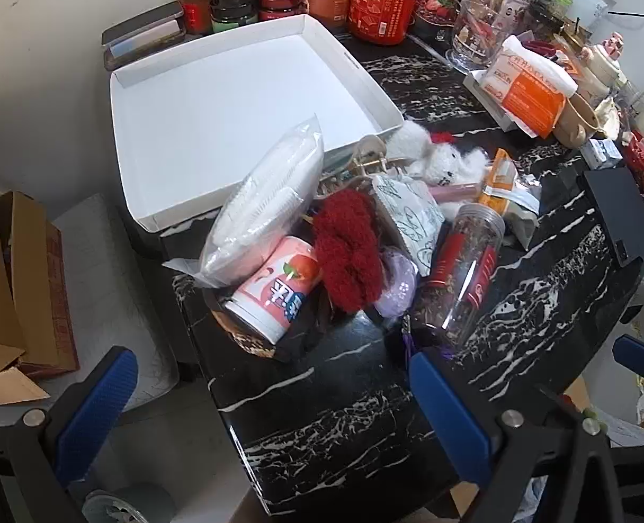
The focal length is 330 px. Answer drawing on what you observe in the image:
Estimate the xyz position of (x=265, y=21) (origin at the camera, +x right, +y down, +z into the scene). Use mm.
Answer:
(-74, -370, 398)

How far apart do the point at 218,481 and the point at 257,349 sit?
2.940ft

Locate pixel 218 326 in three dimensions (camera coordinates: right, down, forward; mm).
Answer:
(-96, 62, 291)

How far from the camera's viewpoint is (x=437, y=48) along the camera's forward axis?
0.467 meters

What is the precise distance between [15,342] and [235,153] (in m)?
0.413

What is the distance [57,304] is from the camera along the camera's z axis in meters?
0.480

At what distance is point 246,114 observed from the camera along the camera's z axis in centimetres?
36.6

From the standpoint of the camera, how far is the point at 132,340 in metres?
0.536

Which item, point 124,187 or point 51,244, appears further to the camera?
point 51,244

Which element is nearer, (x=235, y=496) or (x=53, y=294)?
(x=53, y=294)

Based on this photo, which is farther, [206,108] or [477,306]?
[206,108]

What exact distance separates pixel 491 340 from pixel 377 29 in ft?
1.534

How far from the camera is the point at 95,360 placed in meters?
0.507

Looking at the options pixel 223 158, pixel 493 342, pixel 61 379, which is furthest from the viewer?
pixel 61 379

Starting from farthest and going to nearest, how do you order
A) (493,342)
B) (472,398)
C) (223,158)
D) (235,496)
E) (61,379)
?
(235,496), (61,379), (223,158), (493,342), (472,398)

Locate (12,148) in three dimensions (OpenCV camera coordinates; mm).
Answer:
(-632, -237, 414)

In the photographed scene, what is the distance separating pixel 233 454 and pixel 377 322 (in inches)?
33.80

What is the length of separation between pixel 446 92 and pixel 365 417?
1.492 ft

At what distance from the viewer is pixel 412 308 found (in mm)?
276

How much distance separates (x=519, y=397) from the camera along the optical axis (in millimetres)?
297

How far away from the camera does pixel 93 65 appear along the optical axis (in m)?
0.399

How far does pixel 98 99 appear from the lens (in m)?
0.468

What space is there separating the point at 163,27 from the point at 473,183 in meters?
0.502
